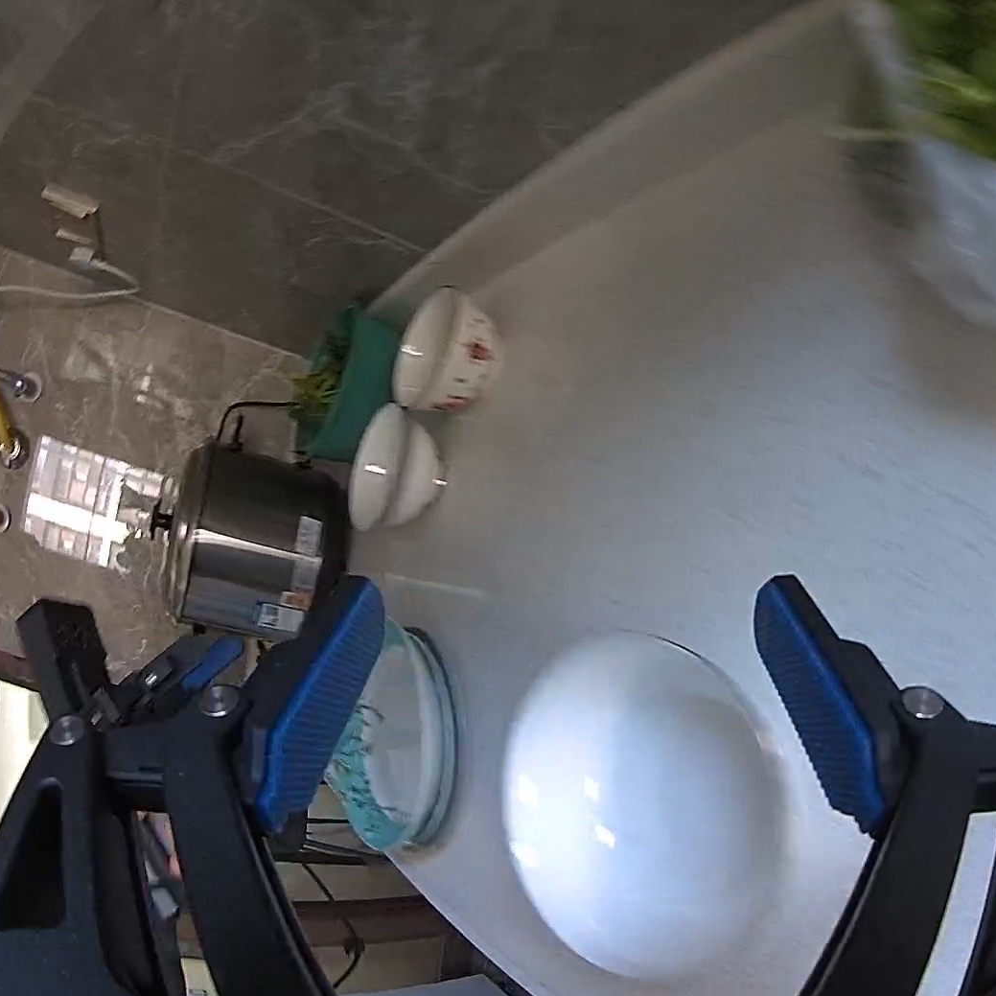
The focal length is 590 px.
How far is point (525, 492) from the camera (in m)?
0.414
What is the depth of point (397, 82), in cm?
35.9
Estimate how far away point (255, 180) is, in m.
0.472
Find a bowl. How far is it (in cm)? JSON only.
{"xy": [453, 353], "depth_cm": 46.3}
